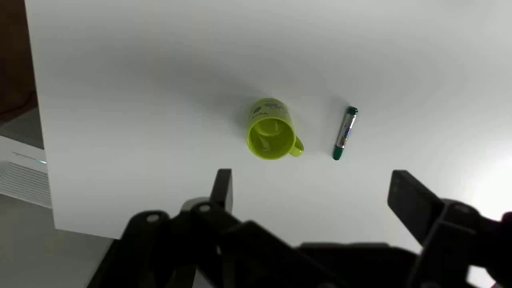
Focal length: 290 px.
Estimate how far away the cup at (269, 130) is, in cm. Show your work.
True size ≈ 11.6 cm
Edges: (257, 102), (280, 157)
Size in pixels = √((280 − 257)² + (157 − 102)²) = 60 px
Depth = focal length × true size ÷ size in pixels = 290 × 11.6 ÷ 60 = 56.1 cm
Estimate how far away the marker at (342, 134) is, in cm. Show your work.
True size ≈ 12.0 cm
Edges: (334, 159), (353, 107)
Size in pixels = √((353 − 334)² + (159 − 107)²) = 55 px
Depth = focal length × true size ÷ size in pixels = 290 × 12.0 ÷ 55 = 63.3 cm
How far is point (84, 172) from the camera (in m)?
0.667
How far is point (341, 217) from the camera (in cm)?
72.8
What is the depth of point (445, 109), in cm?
59.0
